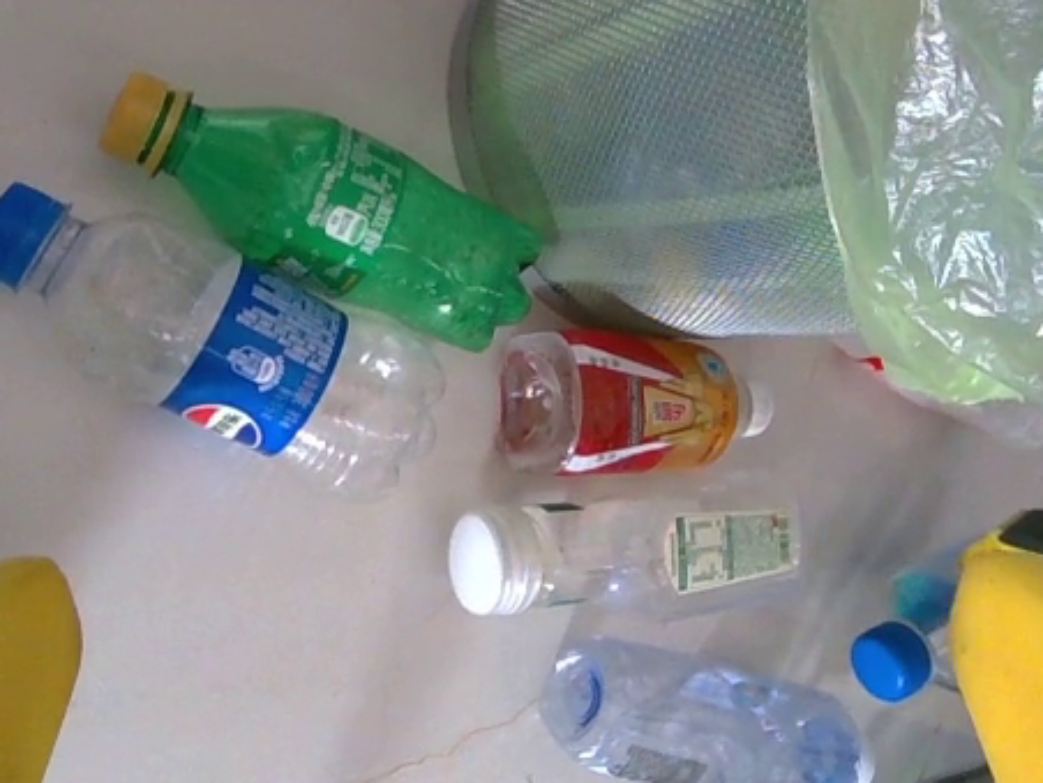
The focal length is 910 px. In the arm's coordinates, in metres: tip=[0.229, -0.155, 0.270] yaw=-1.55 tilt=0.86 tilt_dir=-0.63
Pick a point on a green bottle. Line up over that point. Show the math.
Green bottle: pixel (319, 202)
Where the gripper would land: (71, 502)
Error right in the picture ≈ 0.060 m
Error up in the picture ≈ 0.097 m
Picture right, in the arm's axes = (cos(yaw), sin(yaw)) = (cos(-1.55), sin(-1.55)) = (0.021, -1.000)
Picture up, in the arm's axes = (-sin(yaw), cos(yaw)) = (1.000, 0.021)
Move = error right × picture right + error up × picture up = 0.060 × (0.021, -1.000) + 0.097 × (1.000, 0.021) = (0.098, -0.058) m
New position = tip + move = (0.229, -0.155) + (0.098, -0.058) = (0.327, -0.213) m
Distance to move = √(0.098² + (-0.058)²) = 0.114 m
Lined up before moving (within 0.02 m)? 0.114 ≥ 0.02, so no
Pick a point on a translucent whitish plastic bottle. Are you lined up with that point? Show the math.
Translucent whitish plastic bottle: pixel (197, 333)
Where the gripper would land: (71, 502)
Error right in the picture ≈ 0.023 m
Error up in the picture ≈ 0.052 m
Picture right, in the arm's axes = (cos(yaw), sin(yaw)) = (cos(-1.55), sin(-1.55)) = (0.021, -1.000)
Picture up, in the arm's axes = (-sin(yaw), cos(yaw)) = (1.000, 0.021)
Move = error right × picture right + error up × picture up = 0.023 × (0.021, -1.000) + 0.052 × (1.000, 0.021) = (0.052, -0.022) m
New position = tip + move = (0.229, -0.155) + (0.052, -0.022) = (0.281, -0.177) m
Distance to move = √(0.052² + (-0.022)²) = 0.056 m
Lined up (within 0.02 m)? 0.056 ≥ 0.02, so no
